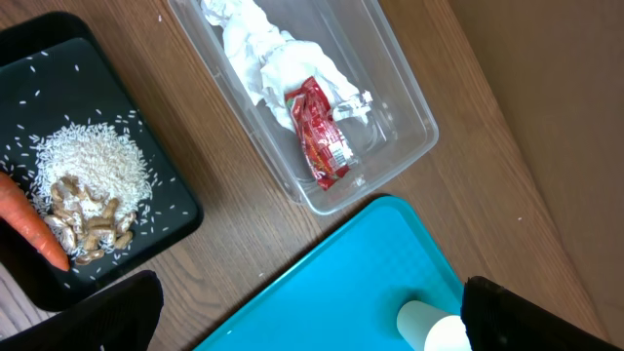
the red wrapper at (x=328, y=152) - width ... 4.8 cm
